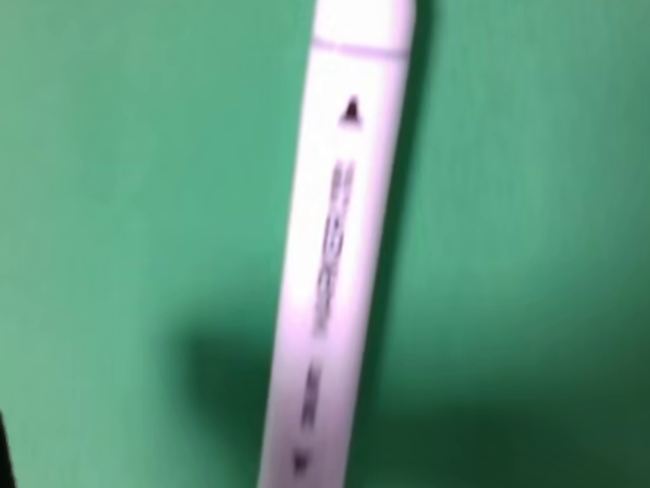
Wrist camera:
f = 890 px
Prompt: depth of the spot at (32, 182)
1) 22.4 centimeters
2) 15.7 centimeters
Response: 2

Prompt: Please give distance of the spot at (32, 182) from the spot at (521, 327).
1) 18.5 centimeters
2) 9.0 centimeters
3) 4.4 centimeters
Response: 2

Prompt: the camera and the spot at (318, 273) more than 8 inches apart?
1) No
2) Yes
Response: 1

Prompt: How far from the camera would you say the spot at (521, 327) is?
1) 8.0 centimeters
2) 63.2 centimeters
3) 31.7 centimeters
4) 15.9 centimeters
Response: 4

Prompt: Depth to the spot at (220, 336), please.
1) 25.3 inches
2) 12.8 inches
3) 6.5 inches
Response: 3

